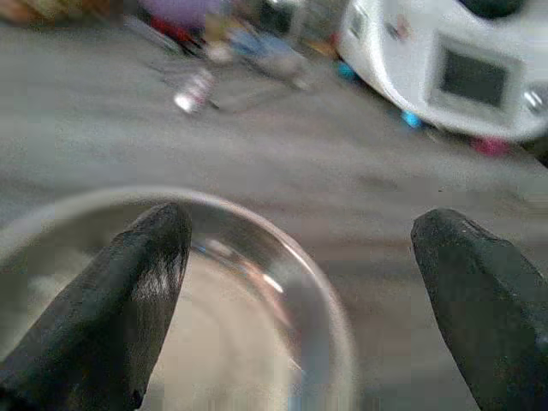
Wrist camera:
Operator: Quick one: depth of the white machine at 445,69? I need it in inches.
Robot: About 16 inches
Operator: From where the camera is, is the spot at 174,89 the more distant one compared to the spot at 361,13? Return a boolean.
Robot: False
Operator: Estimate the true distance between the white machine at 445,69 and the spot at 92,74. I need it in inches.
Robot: About 15 inches
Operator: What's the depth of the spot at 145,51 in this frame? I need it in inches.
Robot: About 14 inches
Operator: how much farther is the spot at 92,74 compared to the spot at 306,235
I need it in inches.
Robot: About 3 inches
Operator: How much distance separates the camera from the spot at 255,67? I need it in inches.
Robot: About 16 inches
